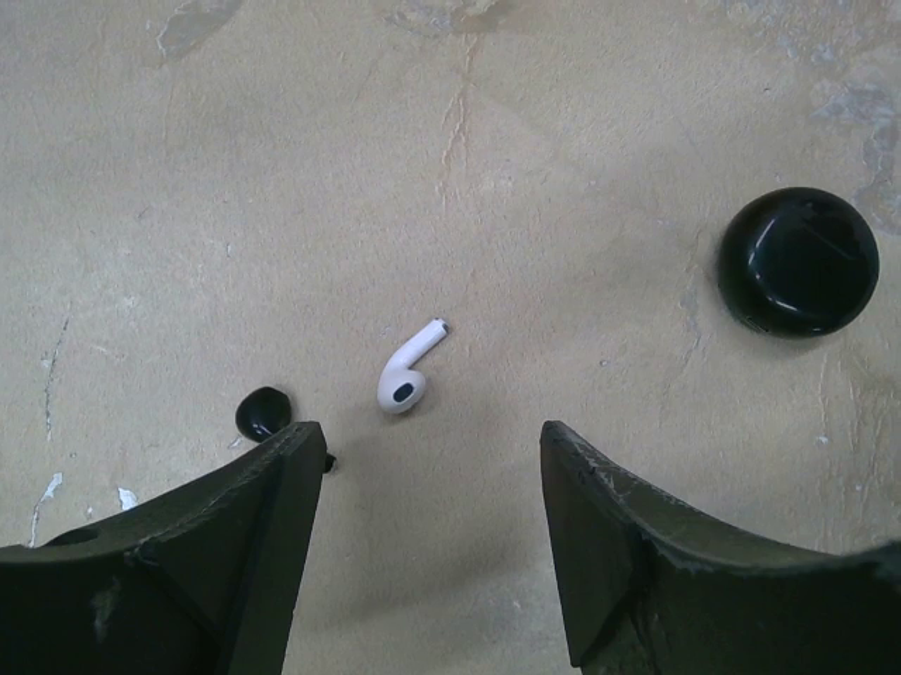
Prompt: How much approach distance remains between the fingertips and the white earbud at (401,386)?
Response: 16 mm.

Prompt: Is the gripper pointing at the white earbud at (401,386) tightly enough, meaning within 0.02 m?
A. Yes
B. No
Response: A

